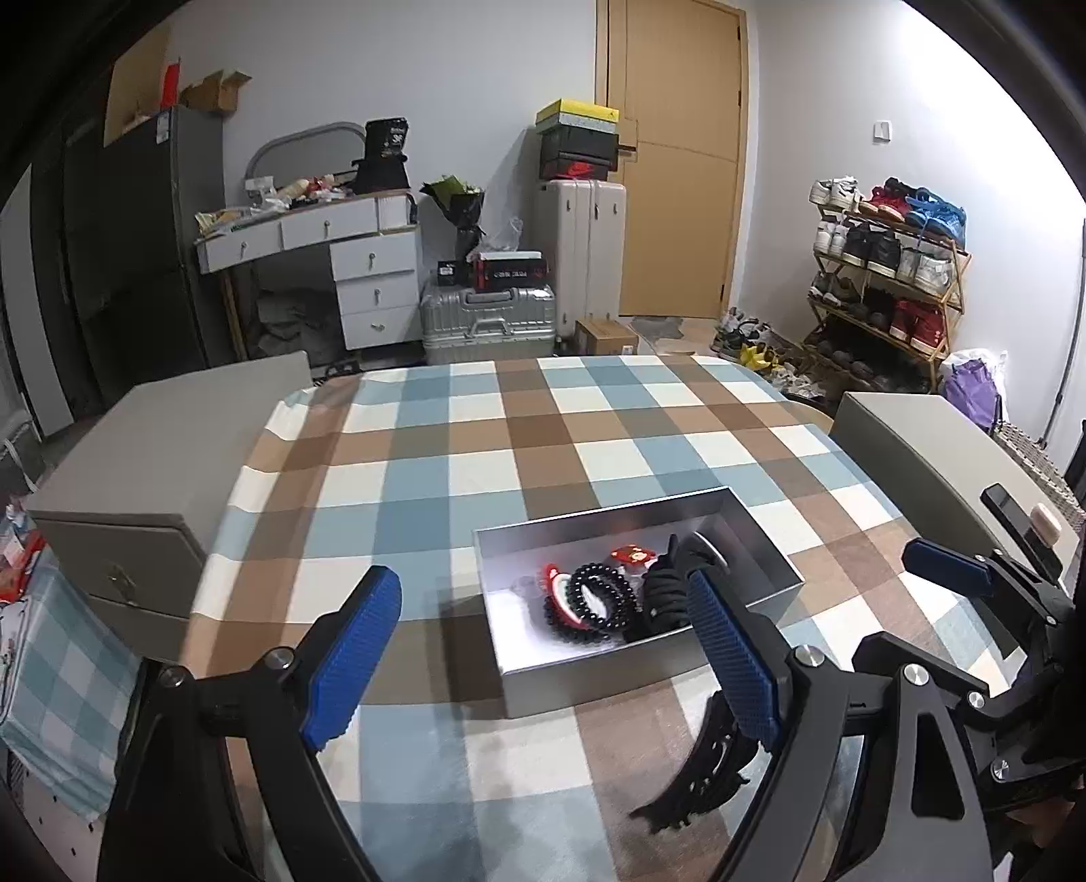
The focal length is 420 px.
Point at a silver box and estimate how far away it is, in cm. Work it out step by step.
Position in the image: (465, 326)
Endpoints: (423, 326), (555, 322)
Span in pixels = √((555 - 423)² + (326 - 322)²) = 132 px
True span ≈ 46.5 cm
Distance from the camera = focal length × true span / span in pixels = 420 × 46.5 / 132 = 148.0 cm
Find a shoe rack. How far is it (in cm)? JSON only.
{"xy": [869, 277], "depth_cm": 108.7}
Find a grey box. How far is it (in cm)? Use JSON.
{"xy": [544, 672], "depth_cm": 17.7}
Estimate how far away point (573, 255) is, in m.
1.48
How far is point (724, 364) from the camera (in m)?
0.62
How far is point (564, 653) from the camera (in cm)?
24.2
